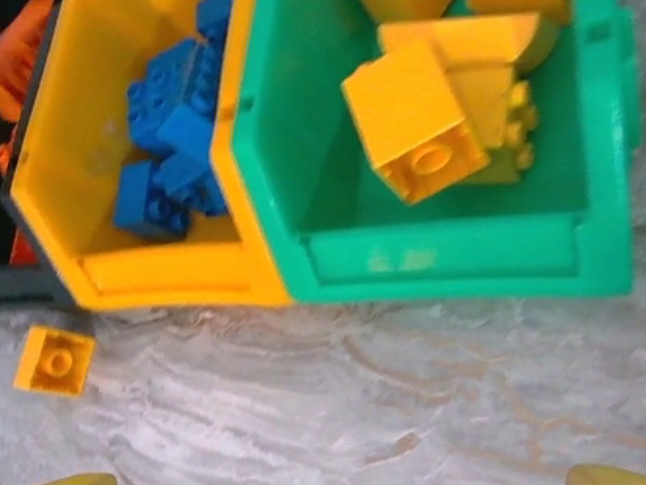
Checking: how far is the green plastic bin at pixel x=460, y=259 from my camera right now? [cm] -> 19.9
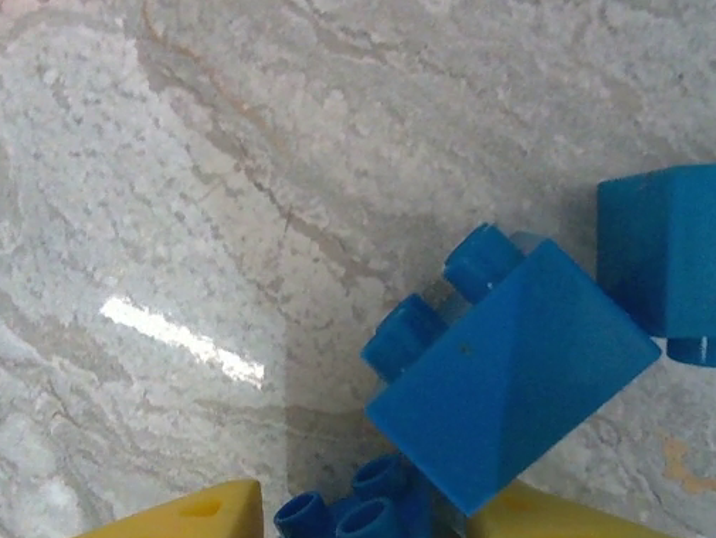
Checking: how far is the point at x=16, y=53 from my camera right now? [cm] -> 10.7
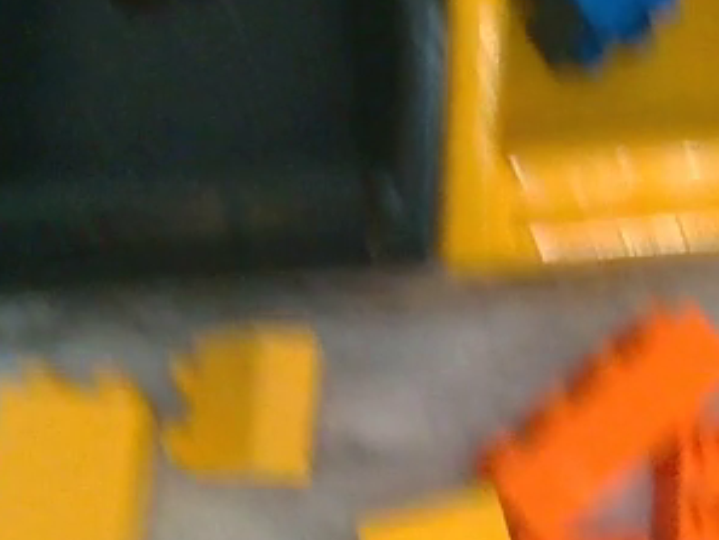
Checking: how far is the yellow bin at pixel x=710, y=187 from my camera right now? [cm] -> 21.8
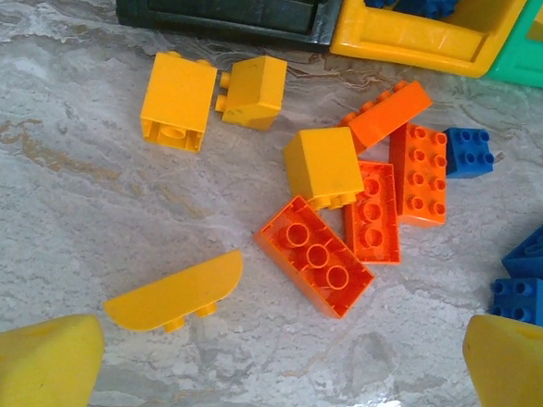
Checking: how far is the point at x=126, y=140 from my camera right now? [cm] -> 20.3
